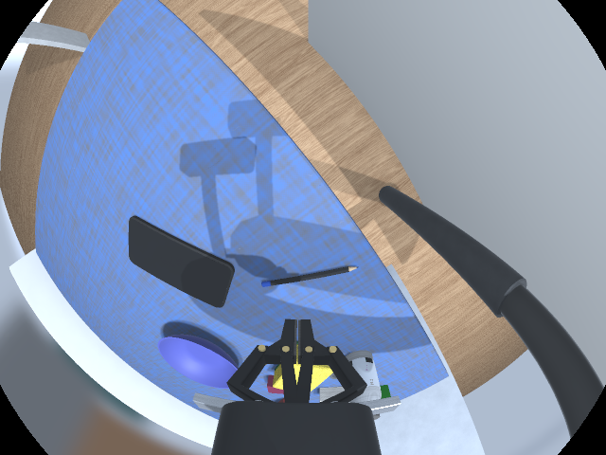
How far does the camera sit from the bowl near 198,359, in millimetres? 316 millimetres
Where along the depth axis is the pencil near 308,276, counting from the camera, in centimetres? 23 centimetres
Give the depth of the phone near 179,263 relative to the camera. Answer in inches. 9 inches
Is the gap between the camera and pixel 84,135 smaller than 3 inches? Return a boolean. False
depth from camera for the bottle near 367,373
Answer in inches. 10 inches
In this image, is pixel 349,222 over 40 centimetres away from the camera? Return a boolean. False
